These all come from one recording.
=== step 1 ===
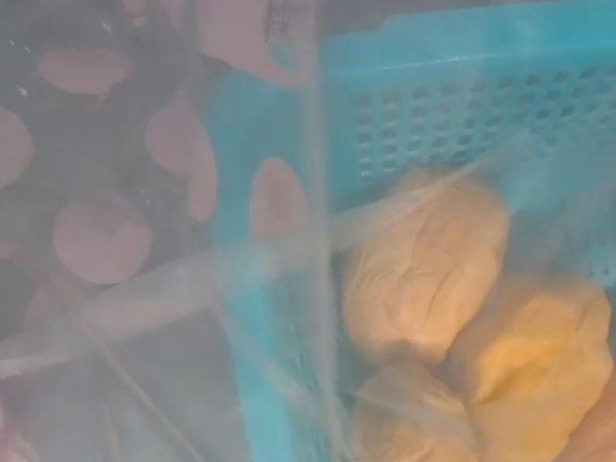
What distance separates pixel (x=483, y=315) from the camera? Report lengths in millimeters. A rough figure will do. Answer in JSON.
{"value_mm": 251}
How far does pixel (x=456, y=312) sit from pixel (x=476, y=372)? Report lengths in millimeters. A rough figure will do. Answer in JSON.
{"value_mm": 25}
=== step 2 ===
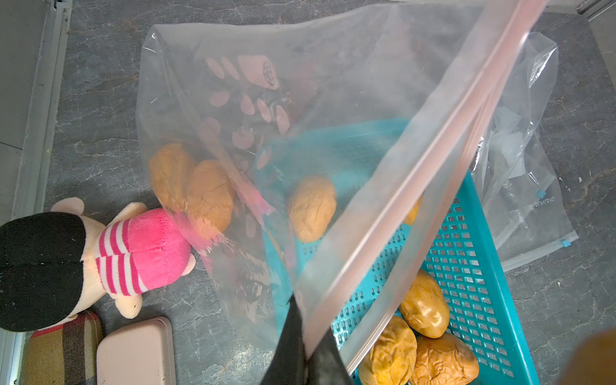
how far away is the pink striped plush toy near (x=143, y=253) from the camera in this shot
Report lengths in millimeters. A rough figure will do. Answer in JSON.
{"value_mm": 243}
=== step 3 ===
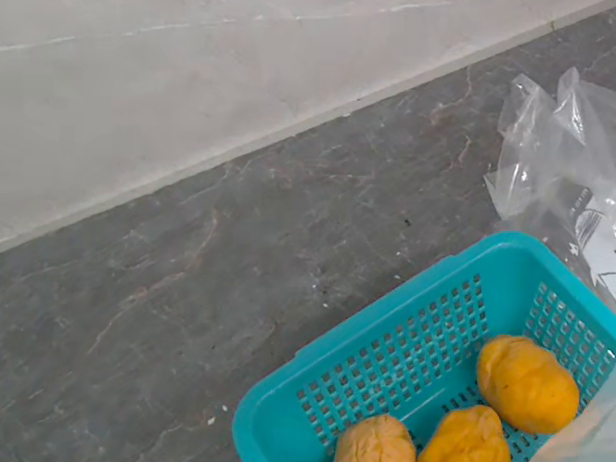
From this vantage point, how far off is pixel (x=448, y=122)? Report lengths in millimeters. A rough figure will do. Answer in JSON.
{"value_mm": 721}
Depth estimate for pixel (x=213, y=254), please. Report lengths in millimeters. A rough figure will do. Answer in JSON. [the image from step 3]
{"value_mm": 661}
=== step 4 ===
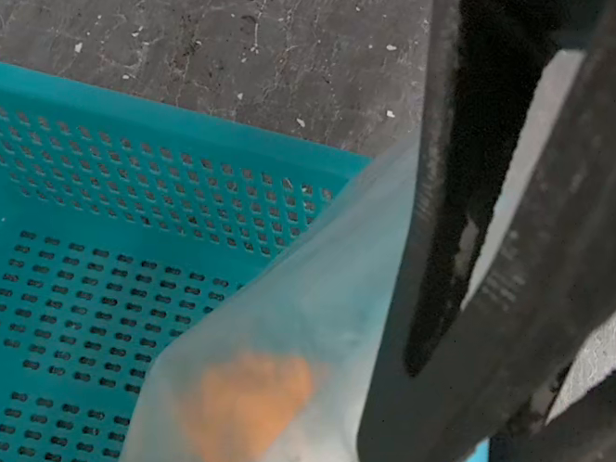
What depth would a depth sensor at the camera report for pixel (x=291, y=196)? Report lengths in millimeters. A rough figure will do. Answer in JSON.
{"value_mm": 348}
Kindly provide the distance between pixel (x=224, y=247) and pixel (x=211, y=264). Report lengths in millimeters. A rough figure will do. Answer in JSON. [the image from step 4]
{"value_mm": 17}
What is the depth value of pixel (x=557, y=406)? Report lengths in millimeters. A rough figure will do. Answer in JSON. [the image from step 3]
{"value_mm": 428}
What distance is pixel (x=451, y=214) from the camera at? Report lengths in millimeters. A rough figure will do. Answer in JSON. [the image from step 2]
{"value_mm": 287}
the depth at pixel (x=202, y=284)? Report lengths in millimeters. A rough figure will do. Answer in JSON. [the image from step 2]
{"value_mm": 300}
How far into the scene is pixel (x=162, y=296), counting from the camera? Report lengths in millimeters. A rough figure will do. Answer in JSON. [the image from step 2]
{"value_mm": 291}
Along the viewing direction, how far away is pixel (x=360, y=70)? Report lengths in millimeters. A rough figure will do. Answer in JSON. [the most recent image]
{"value_mm": 468}
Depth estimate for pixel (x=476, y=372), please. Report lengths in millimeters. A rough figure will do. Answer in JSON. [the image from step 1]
{"value_mm": 244}
